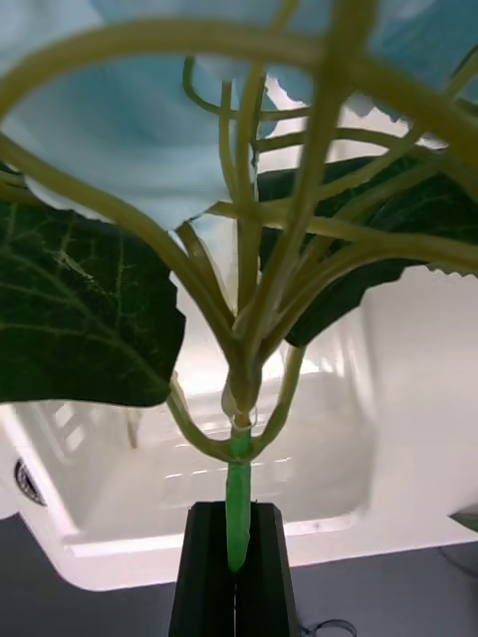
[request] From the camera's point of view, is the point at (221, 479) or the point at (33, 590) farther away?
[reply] The point at (33, 590).
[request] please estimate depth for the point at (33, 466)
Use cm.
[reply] 30.7 cm.
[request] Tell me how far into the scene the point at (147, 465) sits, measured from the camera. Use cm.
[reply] 38.9 cm.
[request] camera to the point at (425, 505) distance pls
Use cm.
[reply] 41.8 cm.
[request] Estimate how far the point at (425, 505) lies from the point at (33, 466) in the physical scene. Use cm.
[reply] 39.1 cm.
